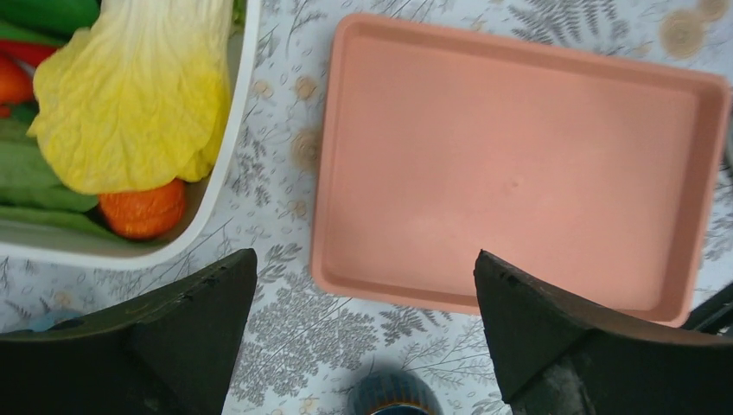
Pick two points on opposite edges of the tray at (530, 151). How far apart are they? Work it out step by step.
Actual size ~ 33.9 cm
Edge pixels: (322, 149), (708, 213)
Size in pixels = sqrt((708 - 322)**2 + (213 - 149)**2) = 391 px
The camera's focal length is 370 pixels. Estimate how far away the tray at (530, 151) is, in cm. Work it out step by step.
Distance from the camera = focal length * actual size / size in pixels = 370 * 33.9 / 391 = 32.1 cm
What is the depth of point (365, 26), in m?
0.297
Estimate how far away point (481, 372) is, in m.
0.352
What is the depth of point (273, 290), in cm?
33.3
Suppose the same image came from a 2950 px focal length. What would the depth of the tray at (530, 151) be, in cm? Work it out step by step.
Distance from the camera = focal length * actual size / size in pixels = 2950 * 33.9 / 391 = 255.8 cm
